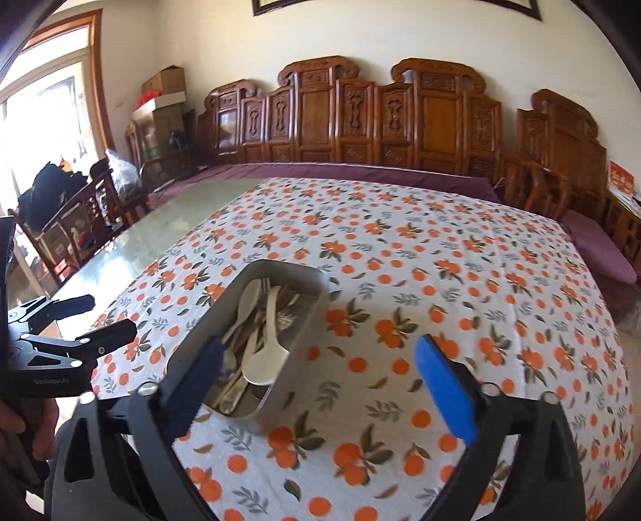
Question: quick check: point [286, 148] or point [220, 241] closer to cam?
(A) point [286, 148] (B) point [220, 241]
Answer: (B)

Question: Range to point [414, 199]?
(A) 59.2 centimetres (B) 27.9 centimetres (C) 19.1 centimetres (D) 40.6 centimetres
Answer: (A)

Question: What's the depth to point [353, 425]?
(A) 20.7 centimetres (B) 11.1 centimetres (C) 38.7 centimetres
Answer: (A)

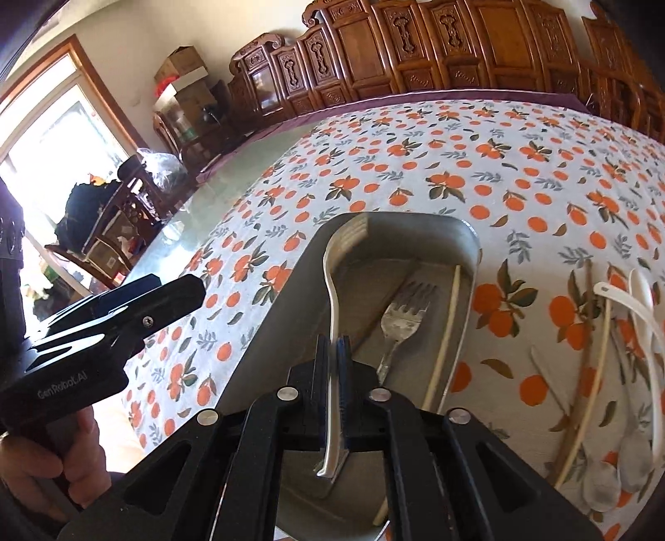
Question: quick check: point [361, 304] or point [146, 185] closer to cam?
(A) point [146, 185] (B) point [361, 304]
Answer: (B)

Question: Range to point [317, 93]?
(A) 203.2 centimetres (B) 115.7 centimetres
Answer: (B)

Question: What's the depth to point [411, 421]?
(A) 4.2 centimetres (B) 2.7 centimetres (C) 6.5 centimetres (D) 1.7 centimetres
Answer: (C)

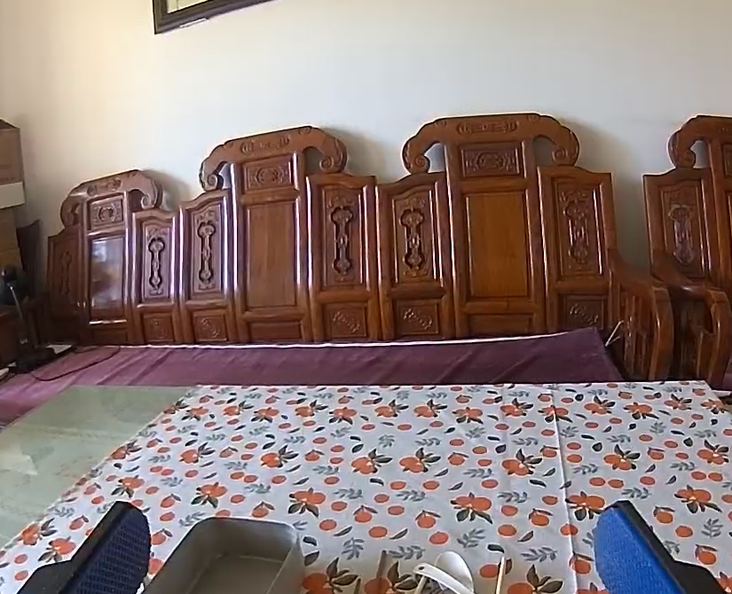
Question: quick check: point [255, 511] or point [456, 300] closer to cam?
(A) point [456, 300] (B) point [255, 511]
Answer: (B)

Question: Range to point [574, 25]?
(A) 143.3 centimetres (B) 268.5 centimetres (C) 76.4 centimetres
Answer: (A)

Question: What's the depth to point [668, 243]?
(A) 233.6 centimetres (B) 51.5 centimetres (C) 85.3 centimetres (D) 141.1 centimetres
Answer: (D)

